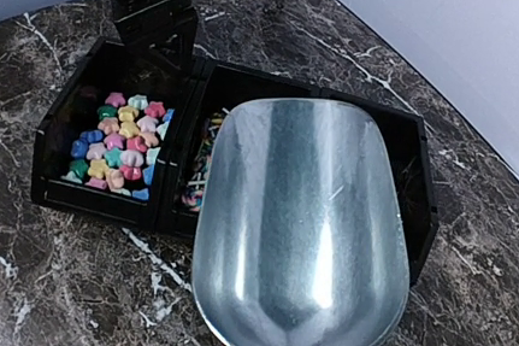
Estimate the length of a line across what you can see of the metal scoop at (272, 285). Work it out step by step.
Real size ≈ 6.0 cm
Edges: (193, 285), (407, 285)
Size in the image = 407 − 193 = 214 px
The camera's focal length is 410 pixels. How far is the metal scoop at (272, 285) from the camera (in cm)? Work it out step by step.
Distance = focal length × real size ÷ size in the image = 410 × 6.0 ÷ 214 = 11.5 cm
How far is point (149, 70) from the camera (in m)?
0.398
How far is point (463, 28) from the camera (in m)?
0.573
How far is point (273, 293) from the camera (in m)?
0.113
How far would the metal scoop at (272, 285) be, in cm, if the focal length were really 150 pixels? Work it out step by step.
Distance = focal length × real size ÷ size in the image = 150 × 6.0 ÷ 214 = 4.2 cm
